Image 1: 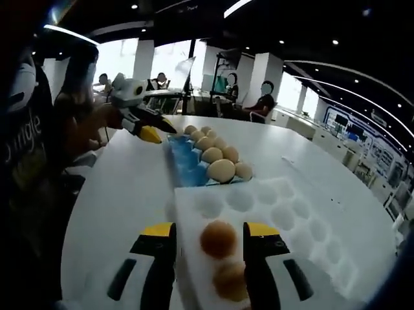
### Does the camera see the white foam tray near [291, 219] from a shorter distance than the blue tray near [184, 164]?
Yes.

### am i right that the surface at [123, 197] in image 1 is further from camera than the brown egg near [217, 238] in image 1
Yes.

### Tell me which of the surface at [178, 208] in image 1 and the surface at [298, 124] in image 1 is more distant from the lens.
surface at [298, 124] in image 1

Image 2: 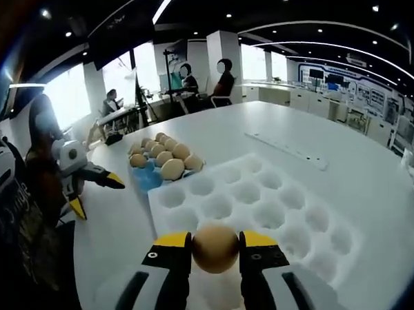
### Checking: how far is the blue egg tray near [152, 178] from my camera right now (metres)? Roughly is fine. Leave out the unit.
0.28

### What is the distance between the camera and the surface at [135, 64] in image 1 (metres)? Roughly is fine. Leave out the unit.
3.22

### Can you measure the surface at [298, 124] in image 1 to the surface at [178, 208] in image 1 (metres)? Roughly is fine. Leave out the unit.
3.45

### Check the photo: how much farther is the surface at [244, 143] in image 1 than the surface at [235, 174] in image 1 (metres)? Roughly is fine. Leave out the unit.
0.24

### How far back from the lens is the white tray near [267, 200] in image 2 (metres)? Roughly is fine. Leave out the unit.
0.19

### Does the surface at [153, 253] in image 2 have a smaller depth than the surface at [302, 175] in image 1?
Yes.

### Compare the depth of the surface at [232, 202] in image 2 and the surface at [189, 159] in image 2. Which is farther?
surface at [189, 159] in image 2

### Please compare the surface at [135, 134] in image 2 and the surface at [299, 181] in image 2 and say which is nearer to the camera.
surface at [299, 181] in image 2

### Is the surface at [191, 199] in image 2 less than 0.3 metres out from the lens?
Yes.

